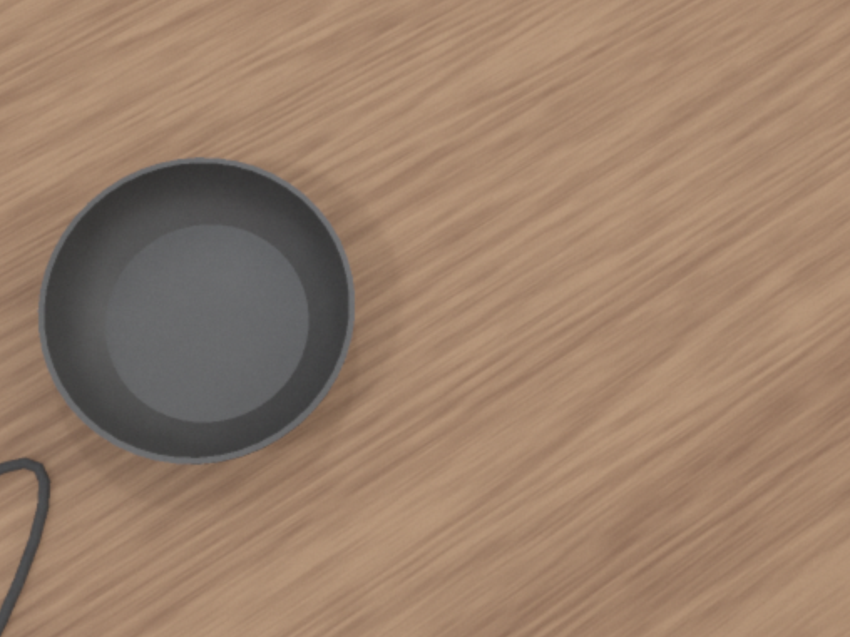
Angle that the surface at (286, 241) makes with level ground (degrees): 42 deg
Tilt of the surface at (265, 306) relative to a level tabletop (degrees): 0 deg
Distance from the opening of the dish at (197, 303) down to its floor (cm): 2.9 cm
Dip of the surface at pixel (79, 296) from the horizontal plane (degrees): 52 deg
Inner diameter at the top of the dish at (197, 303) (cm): 11.0 cm
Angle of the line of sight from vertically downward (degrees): 15 deg
